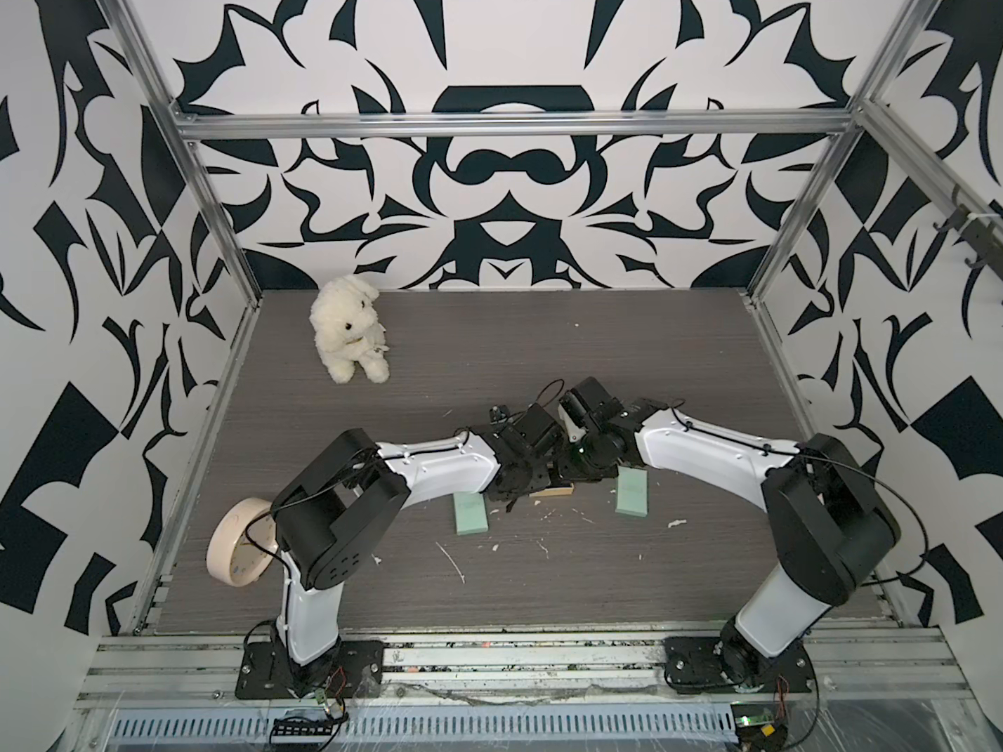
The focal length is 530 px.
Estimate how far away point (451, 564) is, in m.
0.85
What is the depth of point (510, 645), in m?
0.79
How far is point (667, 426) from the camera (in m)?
0.63
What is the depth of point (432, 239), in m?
1.16
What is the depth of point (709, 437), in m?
0.58
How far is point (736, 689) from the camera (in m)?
0.73
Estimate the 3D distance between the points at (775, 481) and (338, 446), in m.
0.41
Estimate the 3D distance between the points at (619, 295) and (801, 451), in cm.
78.5
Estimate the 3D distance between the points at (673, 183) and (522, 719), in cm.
95.4
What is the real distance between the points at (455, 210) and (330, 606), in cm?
78.2
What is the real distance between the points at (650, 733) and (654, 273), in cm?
88.7
